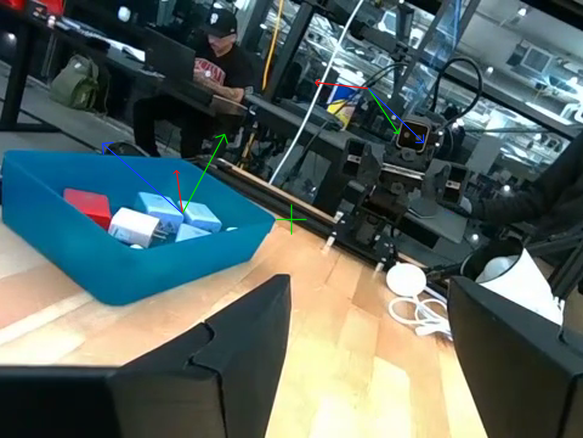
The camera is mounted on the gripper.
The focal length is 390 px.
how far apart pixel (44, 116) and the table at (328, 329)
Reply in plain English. A straight line from pixel (44, 116) to the table at (328, 329) would be 11.8 ft long.
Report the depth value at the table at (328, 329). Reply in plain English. Measured from the camera, the table at (328, 329) is 1.6 ft away.
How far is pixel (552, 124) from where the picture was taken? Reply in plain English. The distance between the lens and pixel (552, 124) is 10.9 ft.
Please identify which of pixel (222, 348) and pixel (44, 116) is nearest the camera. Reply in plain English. Of pixel (222, 348) and pixel (44, 116), the lower depth value goes to pixel (222, 348).
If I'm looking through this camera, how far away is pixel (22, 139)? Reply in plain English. Pixel (22, 139) has a depth from the camera of 9.1 ft.
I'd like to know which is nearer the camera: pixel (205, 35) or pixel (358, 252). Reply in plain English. Weighing pixel (205, 35) against pixel (358, 252) for camera distance, the nearer is pixel (358, 252).
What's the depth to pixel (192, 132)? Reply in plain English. Looking through the camera, pixel (192, 132) is about 8.5 ft away.
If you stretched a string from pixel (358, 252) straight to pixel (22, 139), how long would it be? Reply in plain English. The 3D distance between pixel (358, 252) and pixel (22, 139) comes to 9.3 ft.
